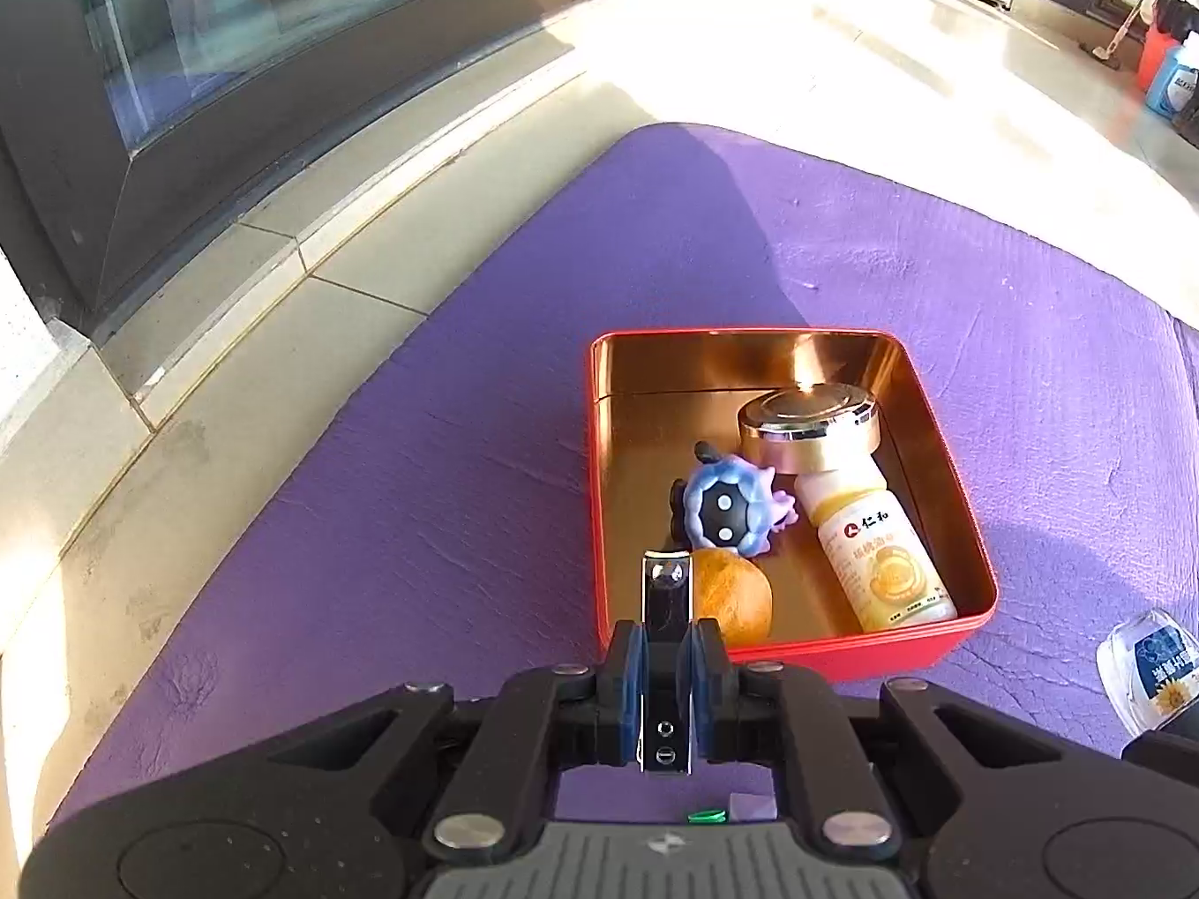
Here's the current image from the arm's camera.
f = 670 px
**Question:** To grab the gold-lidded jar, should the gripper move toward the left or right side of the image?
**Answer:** right

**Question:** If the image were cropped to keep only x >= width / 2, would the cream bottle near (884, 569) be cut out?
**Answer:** no

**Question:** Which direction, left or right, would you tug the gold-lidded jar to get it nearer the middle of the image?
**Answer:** left

